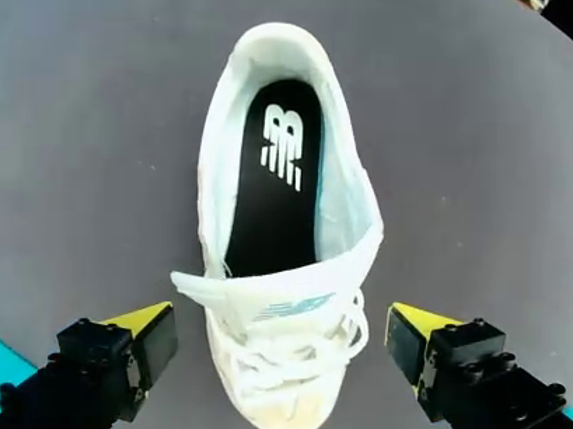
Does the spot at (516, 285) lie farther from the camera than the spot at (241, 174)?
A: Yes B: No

A

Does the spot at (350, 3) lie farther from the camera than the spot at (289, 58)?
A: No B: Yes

B

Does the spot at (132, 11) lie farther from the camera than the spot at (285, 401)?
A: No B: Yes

B

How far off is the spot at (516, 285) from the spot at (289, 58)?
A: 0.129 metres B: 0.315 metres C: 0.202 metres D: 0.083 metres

B

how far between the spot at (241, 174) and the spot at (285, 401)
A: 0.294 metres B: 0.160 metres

B

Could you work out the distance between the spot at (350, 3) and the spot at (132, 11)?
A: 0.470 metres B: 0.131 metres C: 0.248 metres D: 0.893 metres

C

